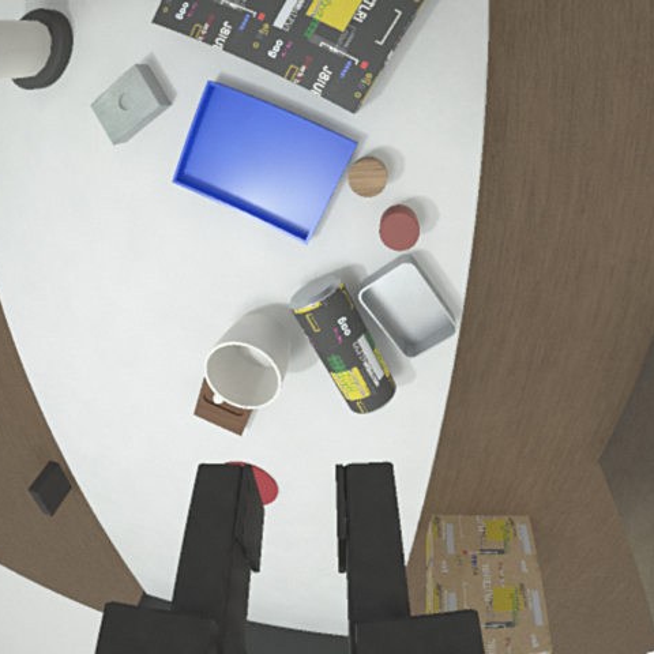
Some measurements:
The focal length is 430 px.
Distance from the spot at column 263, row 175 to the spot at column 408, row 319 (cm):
19.3
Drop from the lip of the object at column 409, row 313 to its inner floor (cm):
2.3
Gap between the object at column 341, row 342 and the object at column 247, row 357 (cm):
2.7
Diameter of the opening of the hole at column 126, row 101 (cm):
1.7
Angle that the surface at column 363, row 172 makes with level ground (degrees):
0
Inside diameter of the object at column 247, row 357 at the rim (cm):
7.2
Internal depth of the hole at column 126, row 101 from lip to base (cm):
0.4
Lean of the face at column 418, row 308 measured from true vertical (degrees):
90
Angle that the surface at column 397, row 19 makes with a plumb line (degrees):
89
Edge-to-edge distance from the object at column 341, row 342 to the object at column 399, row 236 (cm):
5.2
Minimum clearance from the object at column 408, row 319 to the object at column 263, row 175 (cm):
6.2
